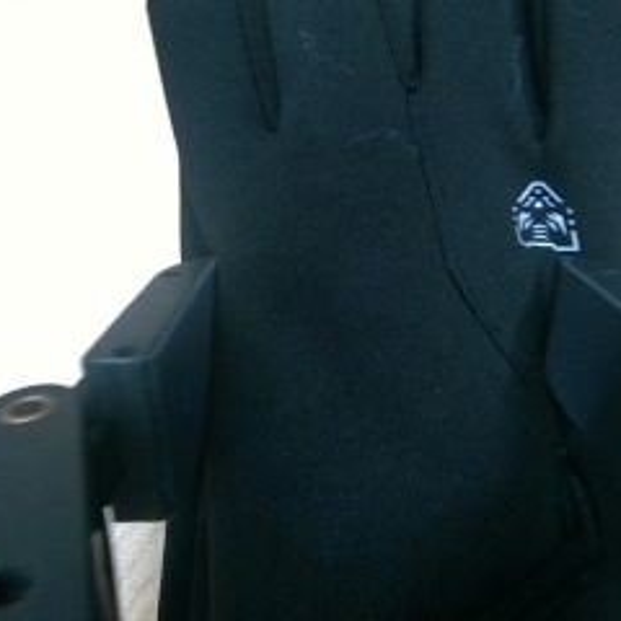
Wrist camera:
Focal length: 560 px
If you trim the photo inward from its left edge, which gets cut off first, the glove at pixel [430, 143] or the small grey logo at pixel [544, 223]?
[A] the small grey logo
[B] the glove
-> B
Project the centers of the glove at pixel [430, 143] and the small grey logo at pixel [544, 223] onto the image's horizontal axis. Which end of the resulting interval, left or right, comes from the small grey logo at pixel [544, 223]?
[A] right
[B] left
-> A
